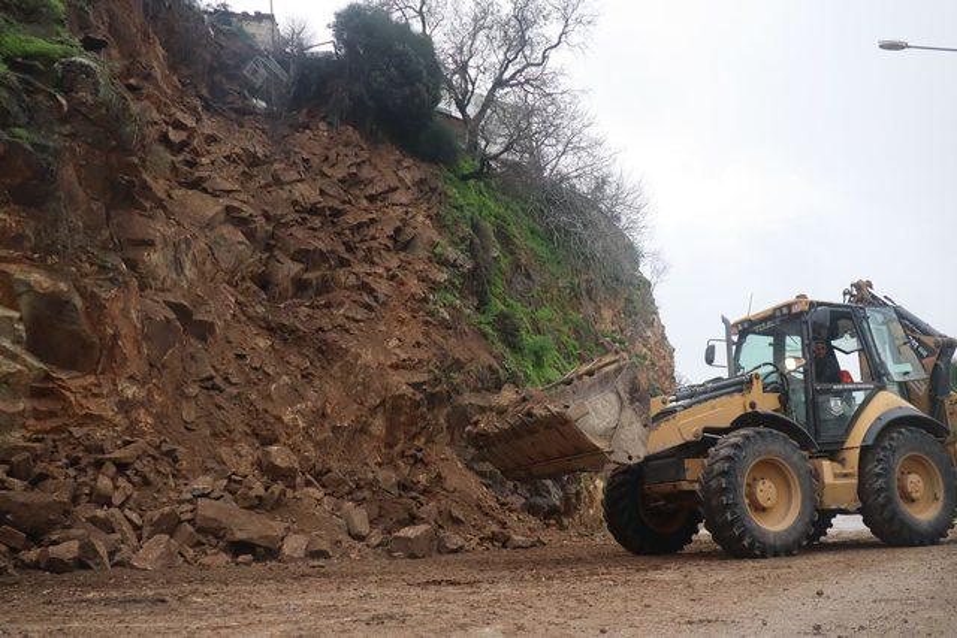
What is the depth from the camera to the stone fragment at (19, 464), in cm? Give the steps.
Edges: (23, 452), (23, 480)
True size parallel to the image plane ≈ 27.2 cm
Size in the image = 480 - 452 = 28 px
Focal length ≈ 820 px
Distance from the camera = focal length * true size / size in the image = 820 * 27.2 / 28 = 796.6 cm
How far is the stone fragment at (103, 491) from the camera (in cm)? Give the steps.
Edges: (102, 474), (102, 505)
True size parallel to the image plane ≈ 31.6 cm
Size in the image = 505 - 474 = 31 px
Distance from the camera = focal length * true size / size in the image = 820 * 31.6 / 31 = 835.9 cm
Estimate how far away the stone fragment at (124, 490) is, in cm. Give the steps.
Edges: (120, 477), (120, 506)
True size parallel to the image plane ≈ 30.0 cm
Size in the image = 506 - 477 = 29 px
Distance from the camera = focal length * true size / size in the image = 820 * 30.0 / 29 = 848.3 cm
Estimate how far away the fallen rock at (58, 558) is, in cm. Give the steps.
Edges: (42, 554), (79, 554)
True size parallel to the image plane ≈ 32.3 cm
Size in the image = 79 - 42 = 37 px
Distance from the camera = focal length * true size / size in the image = 820 * 32.3 / 37 = 715.8 cm
